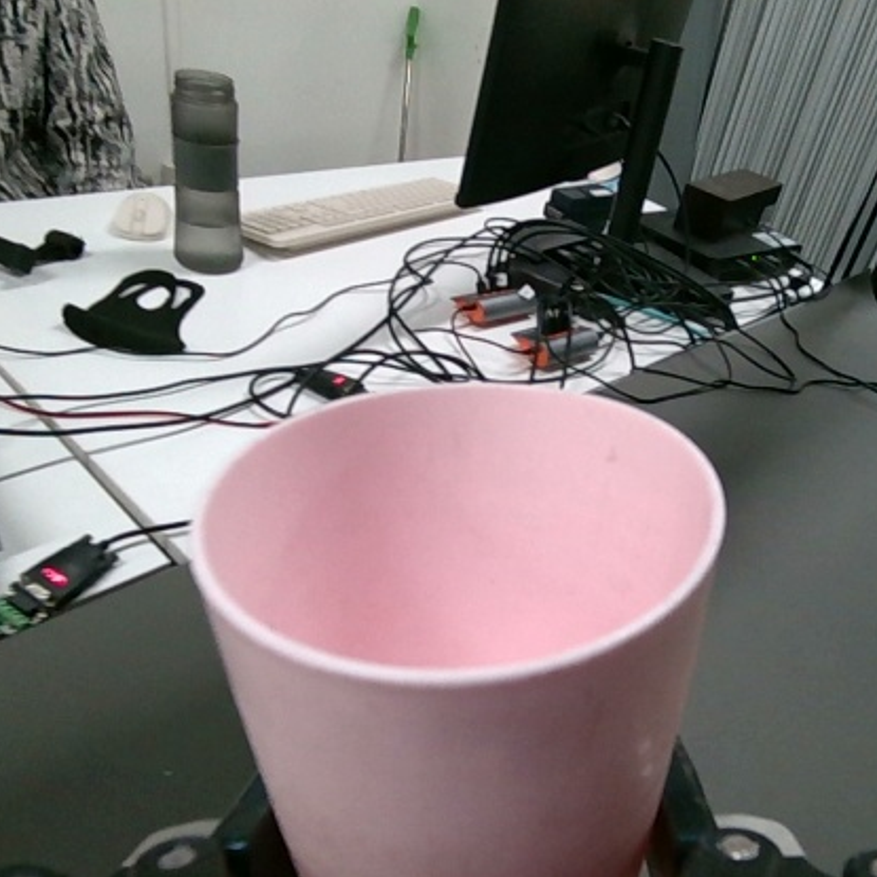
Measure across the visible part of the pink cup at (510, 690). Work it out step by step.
Real span ≈ 5.5 cm
Edge pixels: (231, 685), (685, 694)
Span in the image = √((685 - 231)² + (694 - 685)²) = 454 px
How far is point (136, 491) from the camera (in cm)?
66.0
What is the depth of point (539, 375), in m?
0.928
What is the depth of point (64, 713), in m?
0.490
